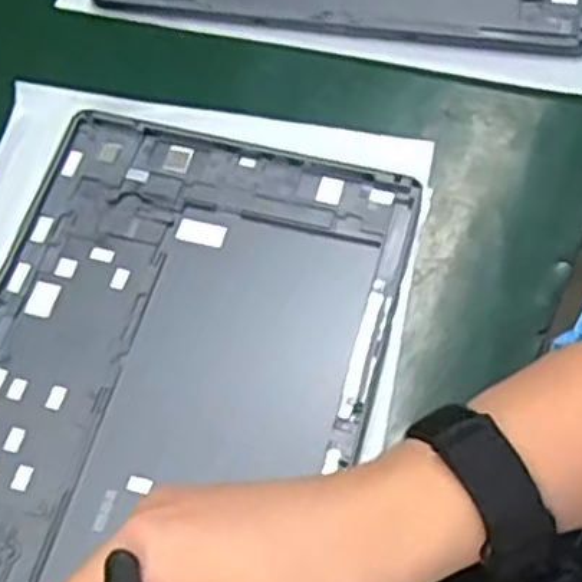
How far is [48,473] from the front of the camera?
14.46 inches

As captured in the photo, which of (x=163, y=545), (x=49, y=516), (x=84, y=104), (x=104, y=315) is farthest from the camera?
(x=84, y=104)

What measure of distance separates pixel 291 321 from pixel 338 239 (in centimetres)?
4.5

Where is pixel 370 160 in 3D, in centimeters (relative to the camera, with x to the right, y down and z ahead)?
(3.7, -6.0, 42.6)

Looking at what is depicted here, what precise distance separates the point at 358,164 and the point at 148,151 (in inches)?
3.87

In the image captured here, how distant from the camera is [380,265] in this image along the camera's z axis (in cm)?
40.3

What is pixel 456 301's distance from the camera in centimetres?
39.7

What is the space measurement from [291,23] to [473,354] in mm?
206

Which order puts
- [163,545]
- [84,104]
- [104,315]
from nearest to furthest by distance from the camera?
1. [163,545]
2. [104,315]
3. [84,104]

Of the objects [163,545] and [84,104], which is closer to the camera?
[163,545]

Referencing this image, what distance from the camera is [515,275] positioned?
401mm

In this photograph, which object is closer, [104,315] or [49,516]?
[49,516]

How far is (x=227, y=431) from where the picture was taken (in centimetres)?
37.2

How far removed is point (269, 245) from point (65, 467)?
128mm

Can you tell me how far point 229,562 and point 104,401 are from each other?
0.134 metres

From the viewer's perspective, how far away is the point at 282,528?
0.893 ft

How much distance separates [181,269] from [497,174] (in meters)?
0.153

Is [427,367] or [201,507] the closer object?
[201,507]

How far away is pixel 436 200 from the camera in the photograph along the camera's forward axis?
0.422 m

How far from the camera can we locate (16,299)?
406mm

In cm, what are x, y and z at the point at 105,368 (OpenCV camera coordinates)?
(-7.6, 3.3, 38.8)

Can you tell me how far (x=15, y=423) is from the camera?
0.379 meters

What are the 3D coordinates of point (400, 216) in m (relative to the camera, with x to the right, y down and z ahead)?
(0.050, -0.034, 0.415)
